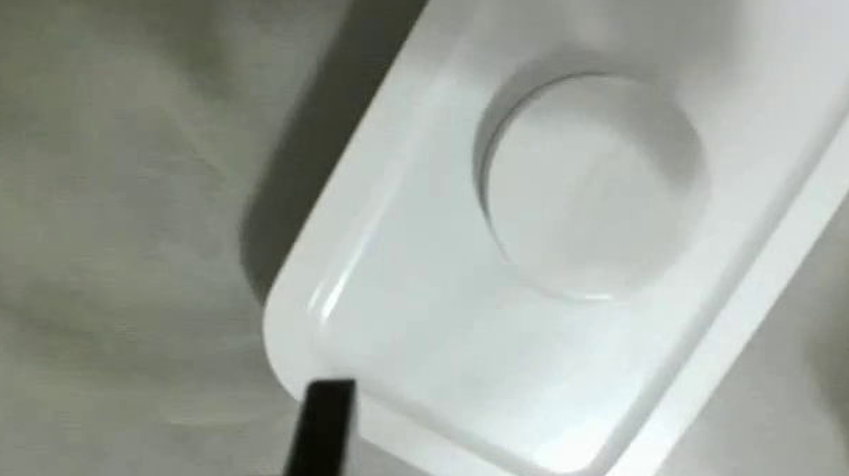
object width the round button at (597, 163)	6.0 centimeters
